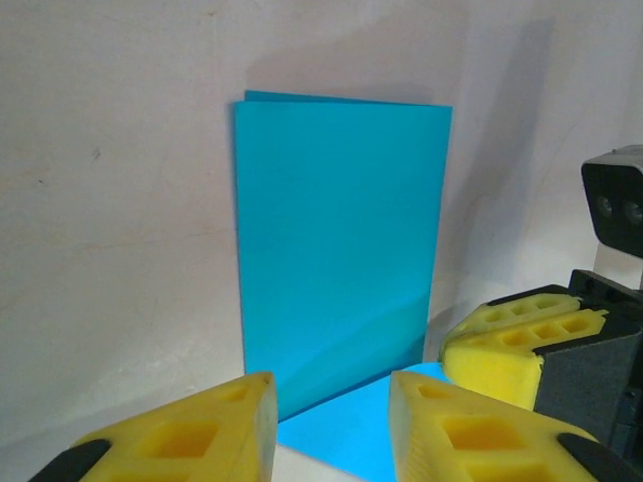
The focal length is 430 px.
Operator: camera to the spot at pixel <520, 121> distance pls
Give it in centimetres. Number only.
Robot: 25.5
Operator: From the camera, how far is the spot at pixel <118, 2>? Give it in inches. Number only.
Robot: 3.3
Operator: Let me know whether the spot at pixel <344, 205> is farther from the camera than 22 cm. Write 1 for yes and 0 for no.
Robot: 0
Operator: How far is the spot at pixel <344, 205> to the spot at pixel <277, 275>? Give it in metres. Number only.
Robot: 0.035
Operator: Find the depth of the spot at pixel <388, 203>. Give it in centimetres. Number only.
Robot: 16.7
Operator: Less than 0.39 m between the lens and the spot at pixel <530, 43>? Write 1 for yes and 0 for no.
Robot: 1
